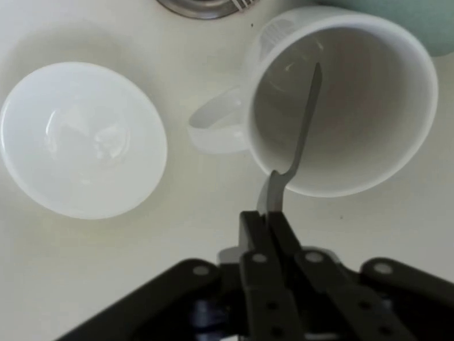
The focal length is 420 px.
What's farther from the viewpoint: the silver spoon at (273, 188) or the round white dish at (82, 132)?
The round white dish.
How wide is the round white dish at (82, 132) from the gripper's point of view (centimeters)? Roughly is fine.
14cm.
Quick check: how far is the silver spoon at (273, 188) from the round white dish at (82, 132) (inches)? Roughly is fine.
9in.
